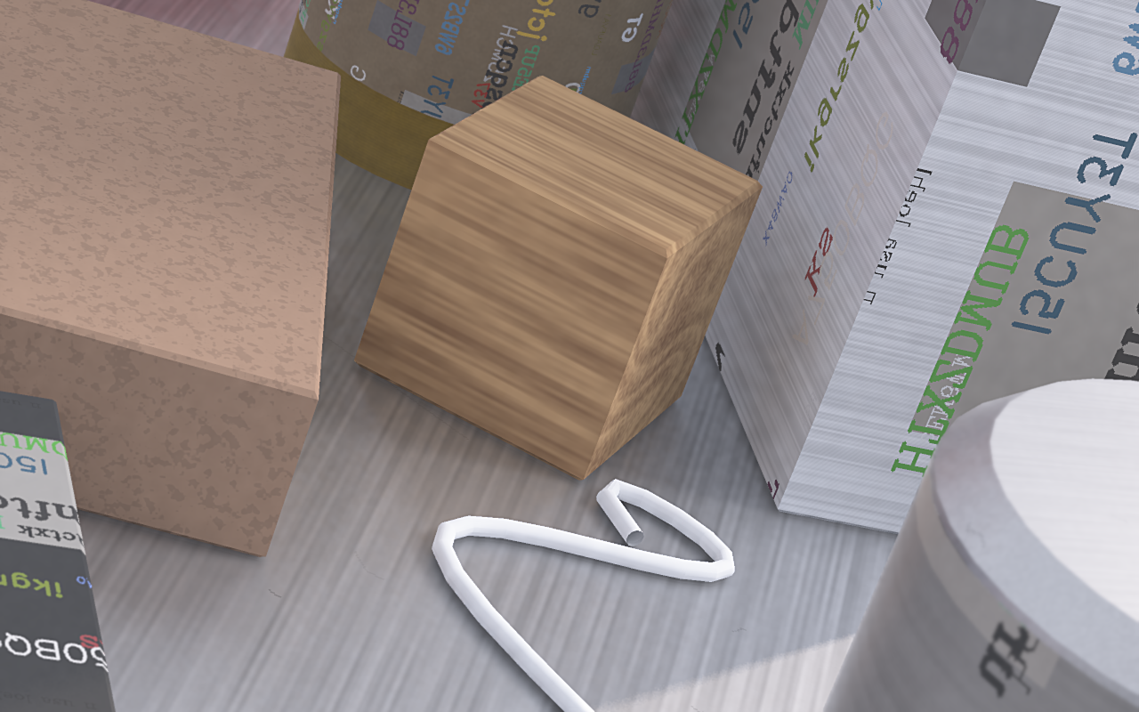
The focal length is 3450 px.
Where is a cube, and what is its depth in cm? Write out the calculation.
Location: (555, 273)
Edge pixels: (477, 426), (628, 117)
Apparent size = √((628 − 477)² + (426 − 117)²) = 344 px
True size ≈ 5.9 cm
Distance from the camera = focal length × true size ÷ apparent size = 3450 × 5.9 ÷ 344 = 59.2 cm
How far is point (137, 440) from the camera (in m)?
0.490
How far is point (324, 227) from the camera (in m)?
0.535
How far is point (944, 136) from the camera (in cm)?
53.4
